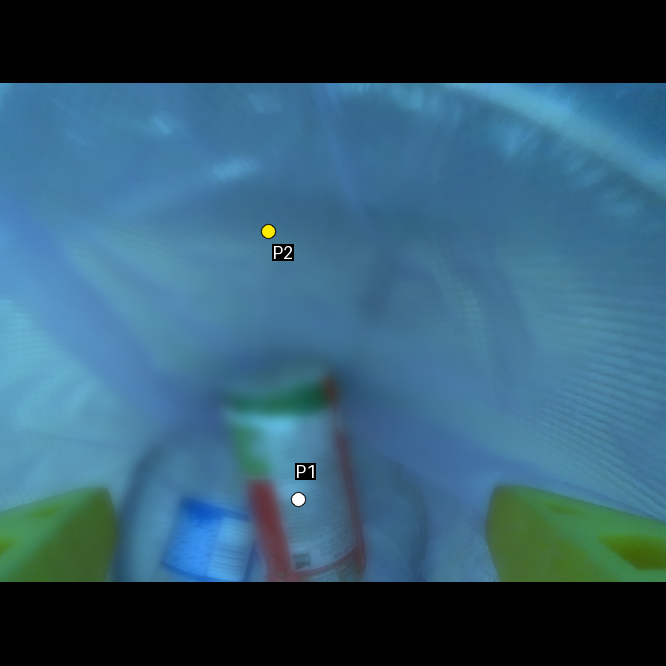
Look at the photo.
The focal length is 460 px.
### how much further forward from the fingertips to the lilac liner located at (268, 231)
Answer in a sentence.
The axial distance from the jaws to the lilac liner located at (268, 231) is 8.2 centimetres.

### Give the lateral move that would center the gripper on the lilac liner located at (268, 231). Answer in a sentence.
The left-right offset of the lilac liner located at (268, 231) with respect to the end effector is 1.0 centimetres to the left.

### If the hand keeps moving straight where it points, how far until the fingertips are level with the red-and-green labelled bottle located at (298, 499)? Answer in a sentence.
The forward distance from the fingertips along the gripper's axis to the red-and-green labelled bottle located at (298, 499) is 10.4 centimetres.

